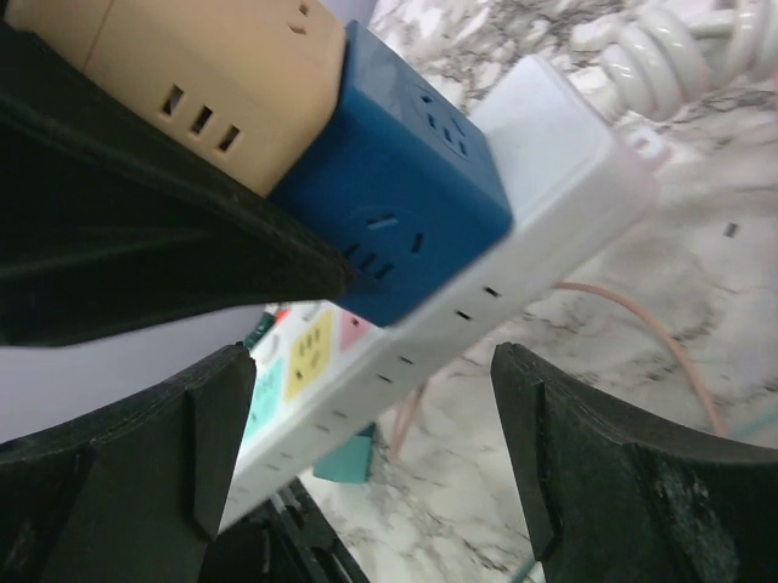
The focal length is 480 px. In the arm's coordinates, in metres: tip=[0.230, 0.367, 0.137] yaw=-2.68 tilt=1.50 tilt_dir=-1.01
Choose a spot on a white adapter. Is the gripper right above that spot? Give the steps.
White adapter: at (576, 182)
Where the gripper would land: (372, 357)
Gap right in the picture: about 0.071 m
Gap up in the picture: about 0.027 m
Picture right, in the arm's axes = (cos(yaw), sin(yaw)) = (cos(-2.68), sin(-2.68)) = (-0.895, -0.445)
Picture up, in the arm's axes = (-sin(yaw), cos(yaw)) = (0.445, -0.895)
Move = gap right * picture right + gap up * picture up = 0.071 * (-0.895, -0.445) + 0.027 * (0.445, -0.895) = (-0.052, -0.056) m
Target = tip + move = (0.230, 0.367) + (-0.052, -0.056) = (0.178, 0.311) m
Length of the move = sqrt((-0.052)^2 + (-0.056)^2) = 0.076 m
Lined up (within 0.02 m)? 0.076 >= 0.02, so no
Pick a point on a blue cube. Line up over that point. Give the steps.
Blue cube: at (398, 185)
Where the gripper would land: (372, 357)
Gap right in the picture: about 0.044 m
Gap up in the picture: about 0.024 m
Picture right, in the arm's axes = (cos(yaw), sin(yaw)) = (cos(-2.68), sin(-2.68)) = (-0.895, -0.445)
Picture up, in the arm's axes = (-sin(yaw), cos(yaw)) = (0.445, -0.895)
Move = gap right * picture right + gap up * picture up = 0.044 * (-0.895, -0.445) + 0.024 * (0.445, -0.895) = (-0.029, -0.041) m
Target = tip + move = (0.230, 0.367) + (-0.029, -0.041) = (0.201, 0.326) m
Length of the move = sqrt((-0.029)^2 + (-0.041)^2) = 0.050 m
Lined up before the move (within 0.02 m)? 0.050 >= 0.02, so no
